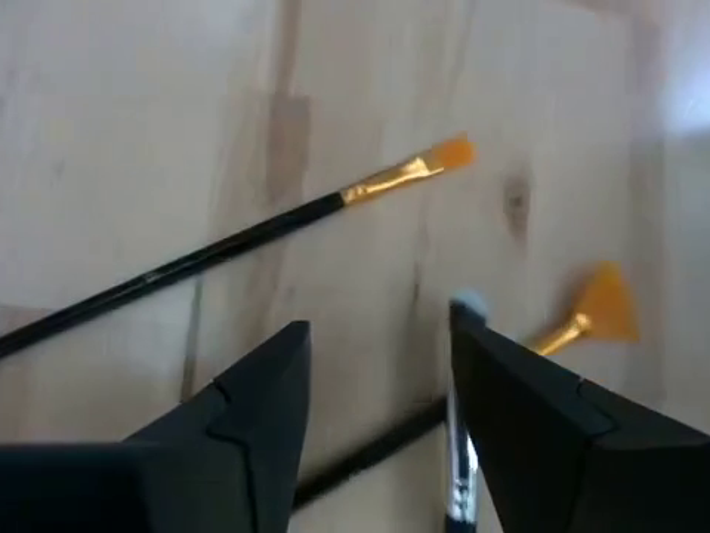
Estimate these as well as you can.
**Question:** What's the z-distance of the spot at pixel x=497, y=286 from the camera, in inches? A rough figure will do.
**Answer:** 5 inches.

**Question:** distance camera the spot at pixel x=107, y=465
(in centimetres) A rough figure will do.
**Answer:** 3 centimetres.

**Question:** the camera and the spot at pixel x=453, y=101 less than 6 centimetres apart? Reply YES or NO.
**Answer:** NO.

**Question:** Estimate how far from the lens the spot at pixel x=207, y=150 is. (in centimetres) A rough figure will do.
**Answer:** 12 centimetres.

